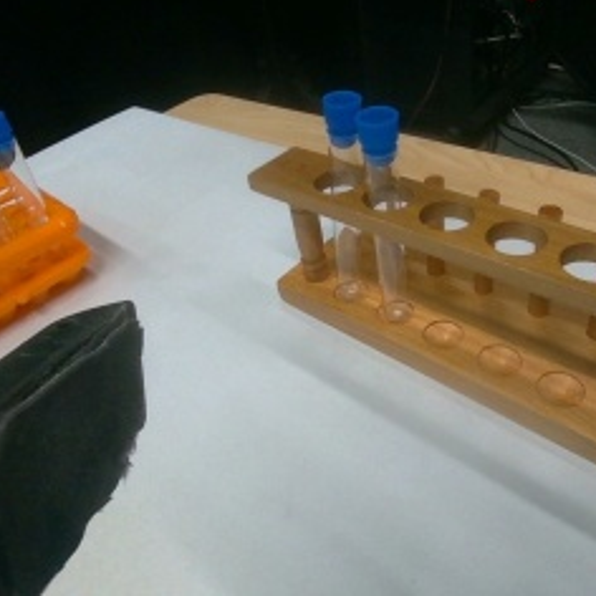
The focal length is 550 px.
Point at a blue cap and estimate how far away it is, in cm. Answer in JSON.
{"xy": [377, 119], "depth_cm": 21.6}
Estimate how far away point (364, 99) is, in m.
1.617
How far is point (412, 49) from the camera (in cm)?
154.1
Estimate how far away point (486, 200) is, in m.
0.228
